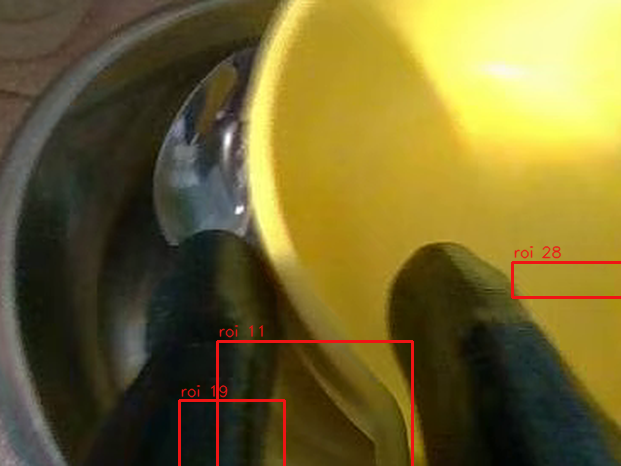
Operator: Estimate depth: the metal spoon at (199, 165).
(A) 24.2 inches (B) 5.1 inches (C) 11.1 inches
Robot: B
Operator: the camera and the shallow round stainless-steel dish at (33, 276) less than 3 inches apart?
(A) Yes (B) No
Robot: B
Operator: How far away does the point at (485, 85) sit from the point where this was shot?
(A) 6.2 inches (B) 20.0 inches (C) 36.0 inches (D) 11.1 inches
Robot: A
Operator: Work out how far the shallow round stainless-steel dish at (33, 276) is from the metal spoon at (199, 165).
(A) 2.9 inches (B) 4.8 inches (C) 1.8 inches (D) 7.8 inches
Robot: C
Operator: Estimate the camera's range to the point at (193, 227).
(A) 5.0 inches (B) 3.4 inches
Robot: A
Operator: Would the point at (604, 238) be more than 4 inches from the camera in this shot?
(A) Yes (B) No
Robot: A
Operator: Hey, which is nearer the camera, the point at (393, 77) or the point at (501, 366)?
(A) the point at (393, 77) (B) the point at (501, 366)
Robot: B
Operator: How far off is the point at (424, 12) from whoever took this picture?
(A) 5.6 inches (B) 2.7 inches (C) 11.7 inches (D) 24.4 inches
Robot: A
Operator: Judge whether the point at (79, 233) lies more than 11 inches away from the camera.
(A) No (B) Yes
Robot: A
